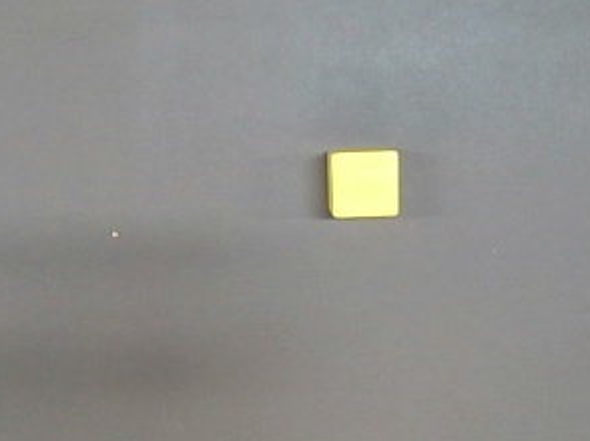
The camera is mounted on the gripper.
The estimated width of the yellow block is 0.054 m.
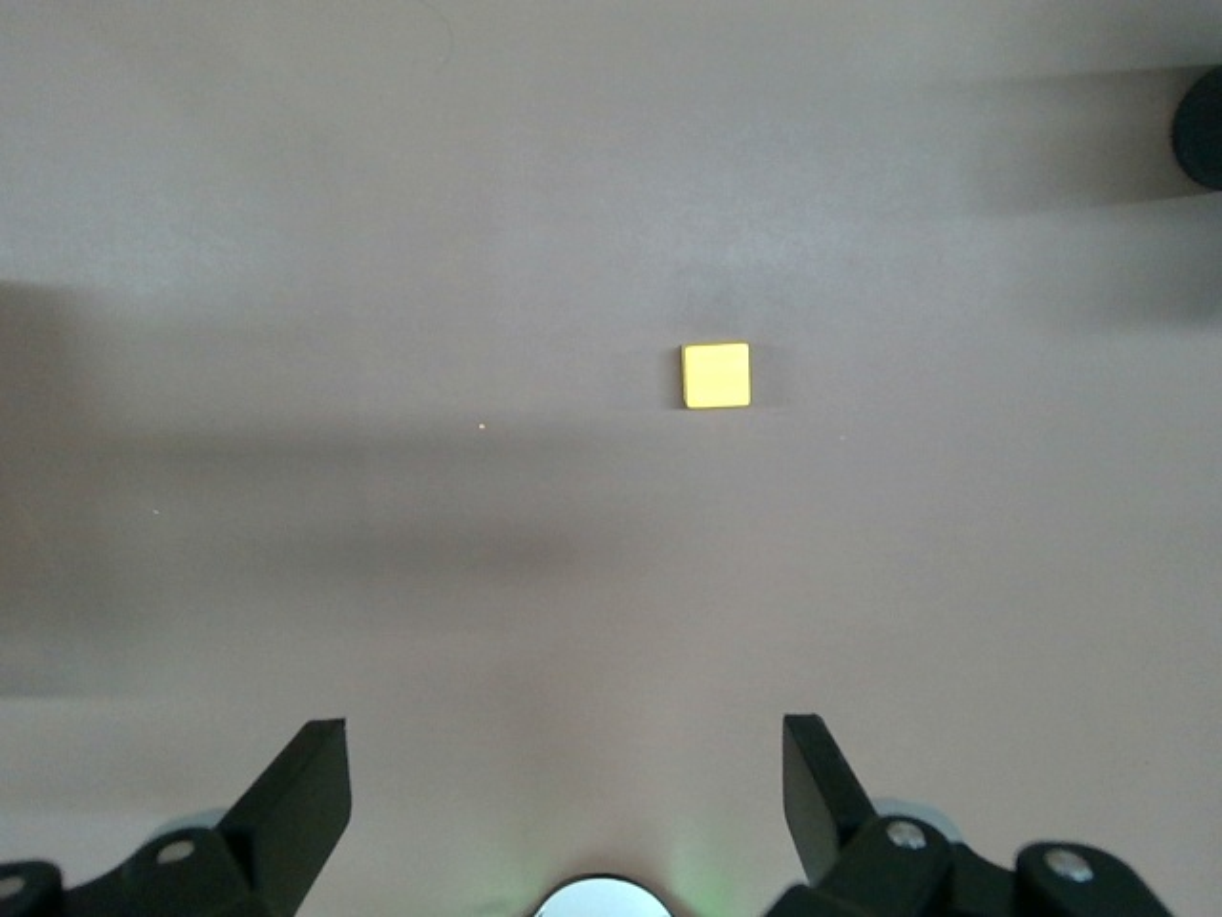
The estimated width of the block is 0.057 m.
